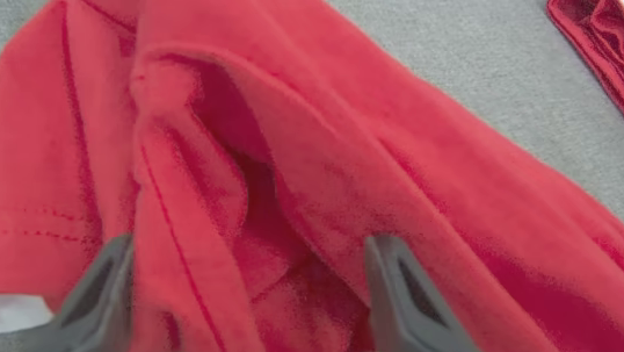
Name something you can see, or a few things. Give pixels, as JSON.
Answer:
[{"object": "crumpled red garment", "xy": [317, 174]}]

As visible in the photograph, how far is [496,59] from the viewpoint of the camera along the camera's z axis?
27.5cm

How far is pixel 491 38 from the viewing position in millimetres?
284

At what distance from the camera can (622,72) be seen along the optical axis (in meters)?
0.303

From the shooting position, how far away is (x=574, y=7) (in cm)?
32.6

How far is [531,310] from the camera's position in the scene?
12.7 centimetres

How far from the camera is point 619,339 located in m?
0.127

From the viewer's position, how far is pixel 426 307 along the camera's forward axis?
0.084 metres
